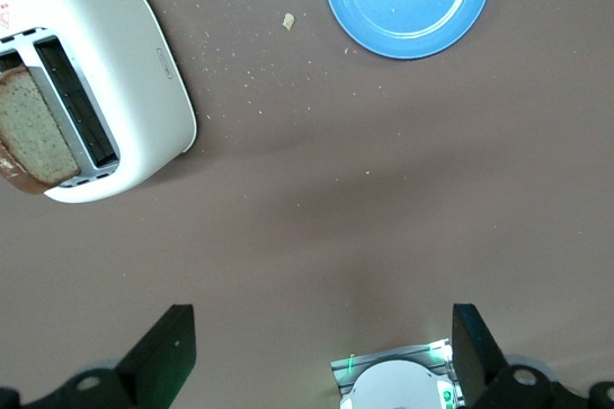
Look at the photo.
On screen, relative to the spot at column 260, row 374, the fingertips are higher.
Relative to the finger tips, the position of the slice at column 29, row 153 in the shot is higher.
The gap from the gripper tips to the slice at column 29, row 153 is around 13.8 in.
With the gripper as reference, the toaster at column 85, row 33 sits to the left.
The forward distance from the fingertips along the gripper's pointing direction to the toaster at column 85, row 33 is 9.8 in.
